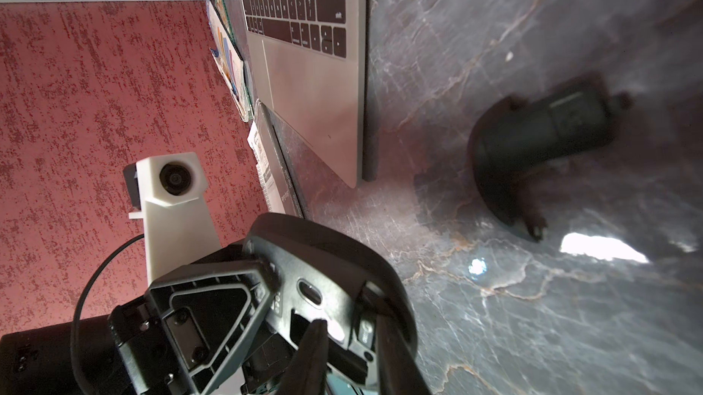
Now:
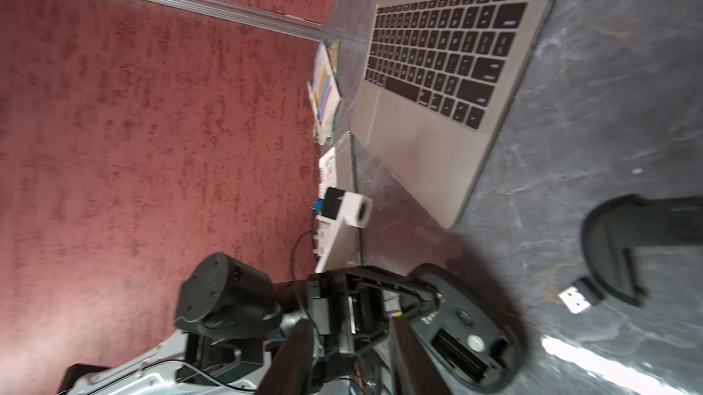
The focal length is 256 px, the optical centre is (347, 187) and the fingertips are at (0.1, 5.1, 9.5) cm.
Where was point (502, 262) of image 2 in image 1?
[410, 213]
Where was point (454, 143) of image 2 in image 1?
[333, 82]
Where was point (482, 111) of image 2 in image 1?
[343, 30]
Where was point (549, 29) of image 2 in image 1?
out of view
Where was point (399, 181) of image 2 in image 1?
[306, 143]
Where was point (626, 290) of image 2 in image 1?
[520, 223]
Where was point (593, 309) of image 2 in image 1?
[498, 251]
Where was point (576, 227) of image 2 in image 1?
[463, 154]
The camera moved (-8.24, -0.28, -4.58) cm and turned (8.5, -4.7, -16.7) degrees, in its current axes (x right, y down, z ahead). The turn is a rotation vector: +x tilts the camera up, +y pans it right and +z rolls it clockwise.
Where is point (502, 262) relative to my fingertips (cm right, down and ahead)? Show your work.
Same point in image 1: (410, 213)
Lens distortion: small
Corrected for the turn = (410, 213) rotated by (-8.5, 4.7, 16.7) degrees = (418, 274)
Disparity in x = 418 − 502 = -84 px
Pixels from centre = 418 − 347 = 71 px
Depth = (focal length × move right − pixels from centre × move ahead) / disparity = (256 × (-8.24) − 71 × (-4.58)) / (-84) = (-2109.44 − (-325.18)) / (-84) = -1784.26 / (-84) = 21.2 cm
Right of the camera ≈ 12.9 cm
Down from the camera ≈ 5.8 cm
From the fingertips = (right, down, depth) − fingertips = (12.9, 5.8, 21.2) − (0.1, 5.1, 9.5) = (12.8, 0.7, 11.7) cm
Between the fingers? no
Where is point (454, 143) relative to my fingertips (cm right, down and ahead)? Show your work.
Same point in image 1: (333, 82)
Lens distortion: small
Corrected for the turn = (333, 82) rotated by (-8.5, 4.7, 16.7) degrees = (378, 127)
Disparity in x = 378 − 454 = -76 px
Pixels from centre = 378 − 347 = 31 px
Depth = (focal length × move right − pixels from centre × move ahead) / disparity = (256 × (-8.24) − 31 × (-4.58)) / (-76) = (-2109.44 − (-141.98)) / (-76) = -1967.46 / (-76) = 25.9 cm
Right of the camera ≈ 10.8 cm
Down from the camera ≈ -4.2 cm
From the fingertips = (right, down, depth) − fingertips = (10.8, -4.2, 25.9) − (0.1, 5.1, 9.5) = (10.7, -9.3, 16.4) cm
Between the fingers? no
